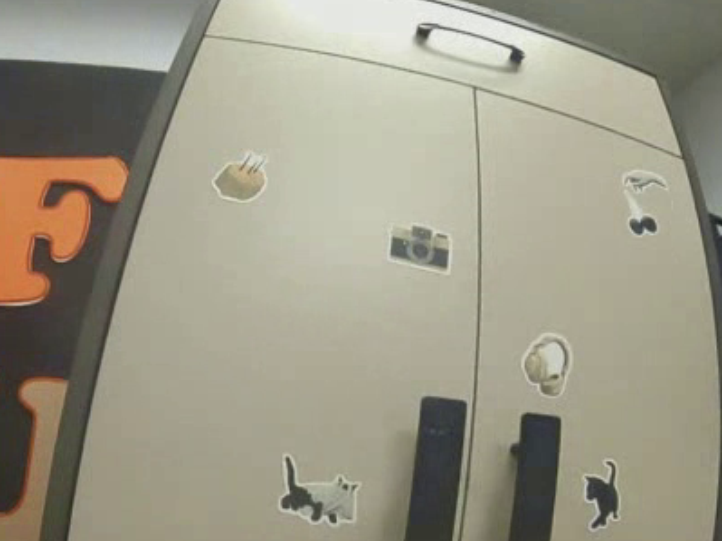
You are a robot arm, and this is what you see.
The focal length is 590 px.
3D dist the cabinet at (386, 446) to the spot at (619, 464) (inches) ... 7
the spot at (227, 225) camera distance (inches) ... 16
distance between the spot at (480, 464) and the spot at (228, 373) (inches) ... 7
point-to-point distance the spot at (440, 236)–the spot at (532, 417) (inches) ... 7
straight-line distance the spot at (227, 225) to the spot at (198, 420) (inches) ... 6
farthest of the spot at (440, 236) and the cabinet at (386, 446) ... spot at (440, 236)
